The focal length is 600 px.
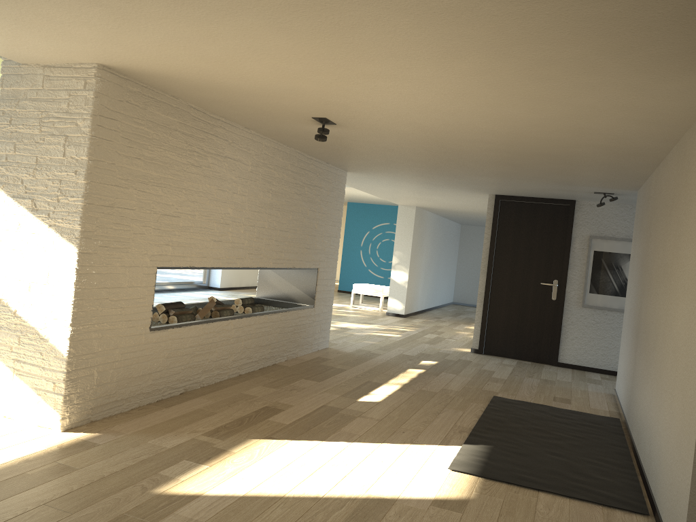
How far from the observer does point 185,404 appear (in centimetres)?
393

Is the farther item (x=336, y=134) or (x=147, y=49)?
(x=336, y=134)

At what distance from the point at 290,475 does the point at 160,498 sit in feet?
2.13

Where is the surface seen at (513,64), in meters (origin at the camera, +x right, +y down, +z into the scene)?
(0.68, -0.77, 2.47)

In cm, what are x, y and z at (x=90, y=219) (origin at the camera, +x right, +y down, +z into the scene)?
(-138, -18, 322)

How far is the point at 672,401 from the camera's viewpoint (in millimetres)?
2812

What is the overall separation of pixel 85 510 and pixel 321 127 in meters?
2.81

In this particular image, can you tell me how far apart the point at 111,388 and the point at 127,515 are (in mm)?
1284

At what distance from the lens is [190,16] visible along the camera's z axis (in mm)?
2316

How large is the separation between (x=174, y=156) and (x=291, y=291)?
8.90ft

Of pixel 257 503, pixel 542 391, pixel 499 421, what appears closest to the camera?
pixel 257 503

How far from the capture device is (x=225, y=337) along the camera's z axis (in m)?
4.64

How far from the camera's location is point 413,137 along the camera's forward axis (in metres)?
4.26

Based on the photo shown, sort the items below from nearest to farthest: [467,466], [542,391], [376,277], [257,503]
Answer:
[257,503] → [467,466] → [542,391] → [376,277]

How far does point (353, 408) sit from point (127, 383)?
1541mm

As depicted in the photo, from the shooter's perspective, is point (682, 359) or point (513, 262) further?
point (513, 262)

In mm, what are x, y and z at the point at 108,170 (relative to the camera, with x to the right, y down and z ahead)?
(-1317, -456, 3313)

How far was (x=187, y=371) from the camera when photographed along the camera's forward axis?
4.21 meters

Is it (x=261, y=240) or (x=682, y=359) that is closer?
(x=682, y=359)

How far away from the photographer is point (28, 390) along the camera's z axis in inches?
129

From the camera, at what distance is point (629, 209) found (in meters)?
6.81

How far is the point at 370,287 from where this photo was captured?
11256 millimetres

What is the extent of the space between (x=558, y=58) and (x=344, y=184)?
172 inches
